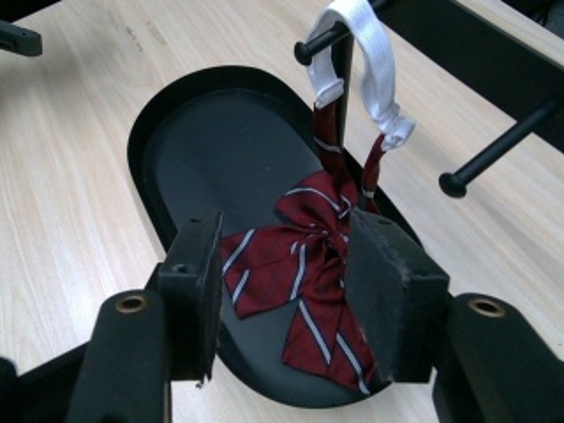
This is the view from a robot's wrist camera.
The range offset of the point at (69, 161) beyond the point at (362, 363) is 4 inches.
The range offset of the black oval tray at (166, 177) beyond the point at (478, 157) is 8 inches.
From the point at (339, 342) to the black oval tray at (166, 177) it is 8 inches.
